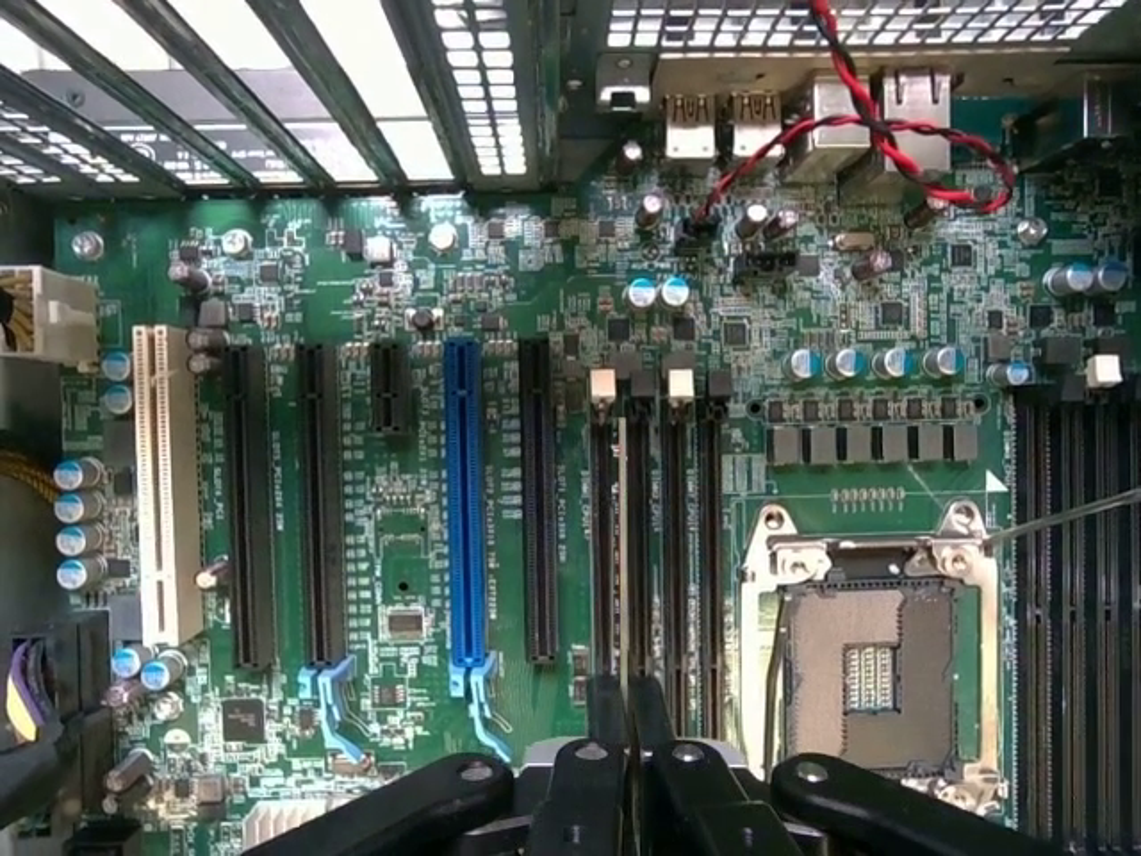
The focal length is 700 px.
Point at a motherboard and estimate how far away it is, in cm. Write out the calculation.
Pixel: (425, 462)
Endpoints: (60, 520), (1013, 481)
Size in pixels = √((1013 − 60)² + (520 − 481)²) = 954 px
True size ≈ 27.0 cm
Distance from the camera = focal length × true size / size in pixels = 700 × 27.0 / 954 = 19.8 cm
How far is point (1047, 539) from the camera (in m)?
0.203
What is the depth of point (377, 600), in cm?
20.2
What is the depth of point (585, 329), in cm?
20.1
